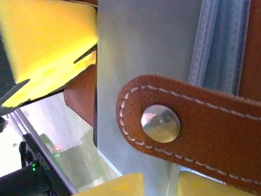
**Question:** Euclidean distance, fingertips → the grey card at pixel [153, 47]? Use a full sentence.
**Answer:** The grey card at pixel [153, 47] sits 4.8 centimetres from the gripper's fingertips.

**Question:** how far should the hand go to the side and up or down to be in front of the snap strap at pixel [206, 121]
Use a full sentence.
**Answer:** To point right at the snap strap at pixel [206, 121], I need to shift 1.0 centimetres right and 3.8 centimetres up.

